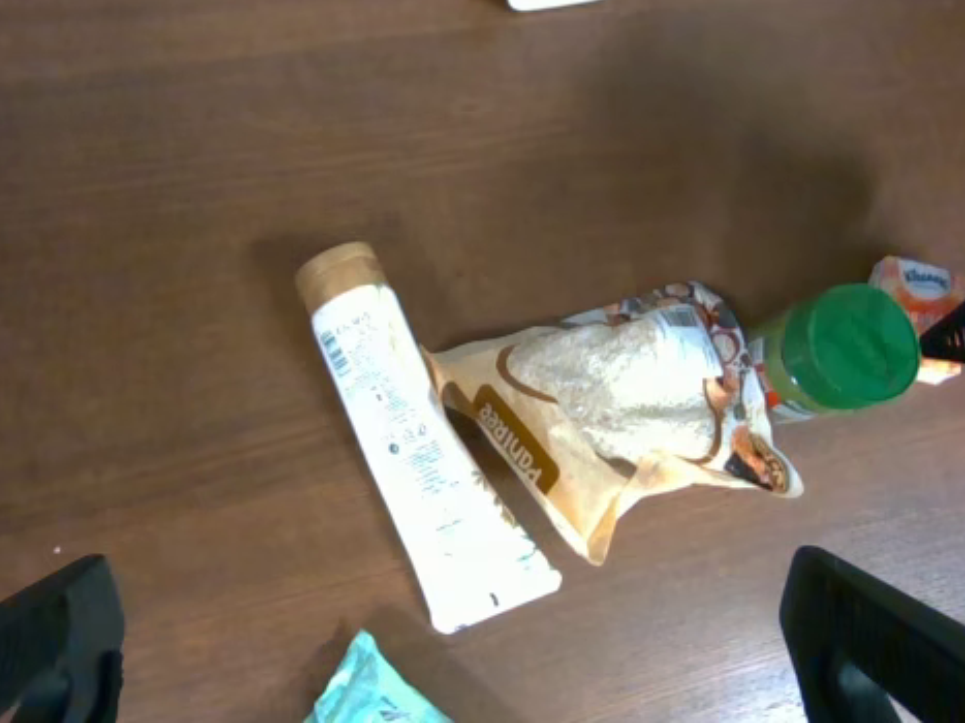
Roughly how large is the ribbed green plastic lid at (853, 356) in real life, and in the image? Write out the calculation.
Real size ≈ 6.3 cm
Edges: (822, 293), (877, 402)
Size in the image = √((877 − 822)² + (402 − 293)²) = 122 px
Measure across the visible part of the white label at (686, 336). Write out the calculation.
Real size ≈ 4.7 cm
Edges: (670, 306), (707, 376)
Size in the image = √((707 − 670)² + (376 − 306)²) = 79 px
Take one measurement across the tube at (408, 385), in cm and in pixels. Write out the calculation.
Real size ≈ 20.8 cm
Edges: (350, 243), (501, 612)
Size in the image = √((501 − 350)² + (612 − 243)²) = 399 px
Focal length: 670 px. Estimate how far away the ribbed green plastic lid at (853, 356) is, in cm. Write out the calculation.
Depth = focal length × real size / size in the image = 670 × 6.3 / 122 = 34.6 cm
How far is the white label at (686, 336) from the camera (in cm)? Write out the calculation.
Depth = focal length × real size / size in the image = 670 × 4.7 / 79 = 39.9 cm
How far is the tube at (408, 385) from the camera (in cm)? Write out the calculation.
Depth = focal length × real size / size in the image = 670 × 20.8 / 399 = 34.9 cm
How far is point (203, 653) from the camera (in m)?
0.35
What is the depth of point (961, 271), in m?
0.48
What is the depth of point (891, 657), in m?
0.07
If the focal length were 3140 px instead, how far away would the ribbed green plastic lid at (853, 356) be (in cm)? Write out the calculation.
Depth = focal length × real size / size in the image = 3140 × 6.3 / 122 = 162.1 cm
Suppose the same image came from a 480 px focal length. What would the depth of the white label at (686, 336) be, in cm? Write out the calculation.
Depth = focal length × real size / size in the image = 480 × 4.7 / 79 = 28.6 cm
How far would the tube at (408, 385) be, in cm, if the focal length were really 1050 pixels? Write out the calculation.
Depth = focal length × real size / size in the image = 1050 × 20.8 / 399 = 54.7 cm
